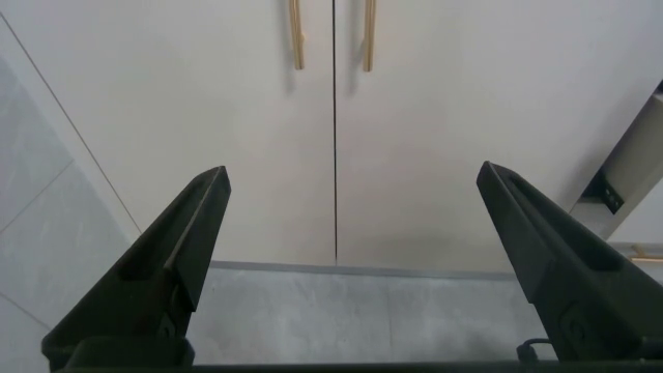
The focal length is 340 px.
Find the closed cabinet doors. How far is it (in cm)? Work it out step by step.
Pixel: (435, 155)
Endpoints: (337, 136), (621, 136)
Apparent span = 621 - 337 = 284 px
Real span ~ 36.9 cm
Depth = focal length * real span / apparent span = 340 * 36.9 / 284 = 44.2 cm
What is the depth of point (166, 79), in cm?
41.1
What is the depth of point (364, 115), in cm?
42.9
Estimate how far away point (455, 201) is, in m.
0.526
